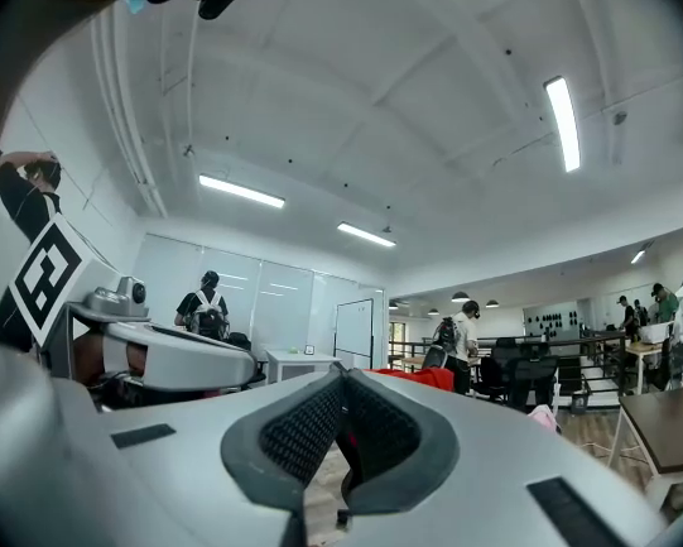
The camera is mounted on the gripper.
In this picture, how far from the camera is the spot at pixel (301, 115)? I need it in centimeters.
218cm
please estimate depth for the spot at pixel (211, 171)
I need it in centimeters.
283cm
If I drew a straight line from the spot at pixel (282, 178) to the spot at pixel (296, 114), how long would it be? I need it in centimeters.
116cm
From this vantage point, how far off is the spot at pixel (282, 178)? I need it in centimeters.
310cm
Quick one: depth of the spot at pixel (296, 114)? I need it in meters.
2.16m
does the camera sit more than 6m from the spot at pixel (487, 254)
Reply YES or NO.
NO
